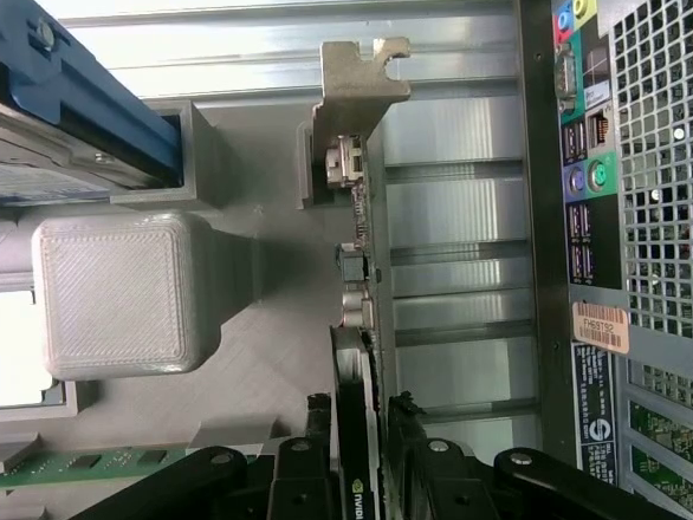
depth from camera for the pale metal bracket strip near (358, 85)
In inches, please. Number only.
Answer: 3.9
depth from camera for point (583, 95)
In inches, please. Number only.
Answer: 7.6
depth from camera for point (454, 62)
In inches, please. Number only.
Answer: 9.0
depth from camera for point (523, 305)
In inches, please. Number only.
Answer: 9.1
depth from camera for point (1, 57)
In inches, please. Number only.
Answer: 3.1
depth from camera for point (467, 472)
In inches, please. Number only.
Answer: 3.6
